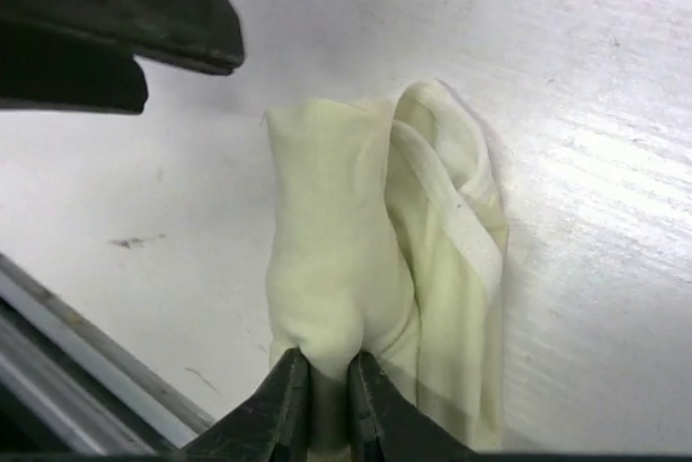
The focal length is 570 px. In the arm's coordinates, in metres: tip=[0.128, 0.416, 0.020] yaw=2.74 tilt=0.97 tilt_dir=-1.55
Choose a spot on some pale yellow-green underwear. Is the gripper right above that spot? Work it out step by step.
Pale yellow-green underwear: pixel (365, 243)
Spot straight below the gripper: (358, 346)
Offset right in the picture ~ 0.017 m
Offset up in the picture ~ 0.028 m
Picture right, in the arm's axes = (cos(yaw), sin(yaw)) = (cos(2.74), sin(2.74)) = (-0.920, 0.391)
Picture up, in the arm's axes = (-sin(yaw), cos(yaw)) = (-0.391, -0.920)
Move = offset right * picture right + offset up * picture up = 0.017 * (-0.920, 0.391) + 0.028 * (-0.391, -0.920) = (-0.027, -0.019) m
Goal = tip + move = (0.128, 0.416) + (-0.027, -0.019) = (0.101, 0.397) m
Length of the move = sqrt((-0.027)**2 + (-0.019)**2) = 0.033 m
Lined up (within 0.02 m)? 0.033 >= 0.02, so no
